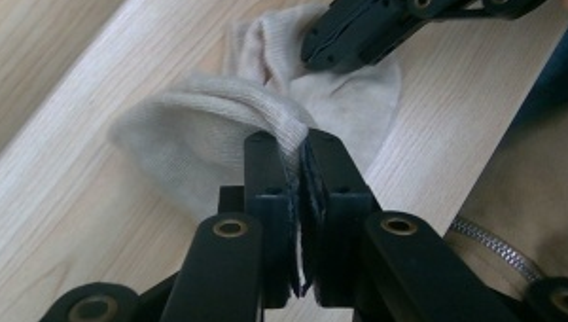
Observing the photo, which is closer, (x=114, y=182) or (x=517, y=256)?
(x=114, y=182)

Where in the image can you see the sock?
[190,133]

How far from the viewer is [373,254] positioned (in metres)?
0.070

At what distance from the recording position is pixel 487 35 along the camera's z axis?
7.84 inches

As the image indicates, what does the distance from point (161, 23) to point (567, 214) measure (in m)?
0.222

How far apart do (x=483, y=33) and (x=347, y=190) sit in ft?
0.518

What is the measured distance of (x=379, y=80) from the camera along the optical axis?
0.581ft

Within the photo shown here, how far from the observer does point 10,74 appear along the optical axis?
15.0 centimetres

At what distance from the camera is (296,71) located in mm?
166

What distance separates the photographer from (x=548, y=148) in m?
0.234

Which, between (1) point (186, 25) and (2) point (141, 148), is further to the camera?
(1) point (186, 25)

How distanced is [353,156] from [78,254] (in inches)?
4.59

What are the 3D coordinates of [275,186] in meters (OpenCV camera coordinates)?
(-0.002, 0.005, 0.083)

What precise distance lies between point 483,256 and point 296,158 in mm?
166

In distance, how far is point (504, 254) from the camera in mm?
222

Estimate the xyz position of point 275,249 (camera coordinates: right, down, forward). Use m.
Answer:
(-0.002, 0.018, 0.082)

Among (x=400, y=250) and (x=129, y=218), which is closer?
(x=400, y=250)

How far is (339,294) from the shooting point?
8.4 centimetres
